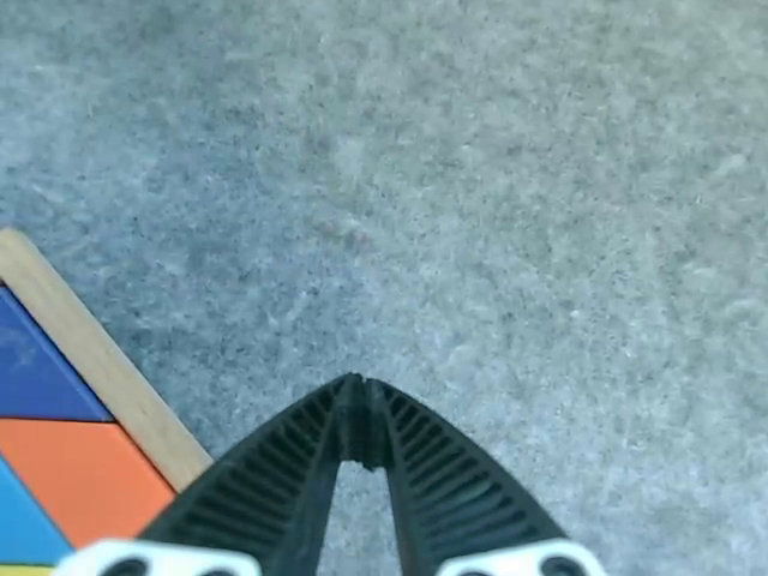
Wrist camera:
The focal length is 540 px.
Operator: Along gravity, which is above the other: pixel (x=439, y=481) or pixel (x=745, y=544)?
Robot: pixel (x=439, y=481)
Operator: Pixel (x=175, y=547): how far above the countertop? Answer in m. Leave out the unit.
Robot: 0.076
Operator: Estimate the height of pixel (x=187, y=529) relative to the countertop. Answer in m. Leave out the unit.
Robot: 0.073
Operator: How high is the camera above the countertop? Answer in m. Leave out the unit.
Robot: 0.159
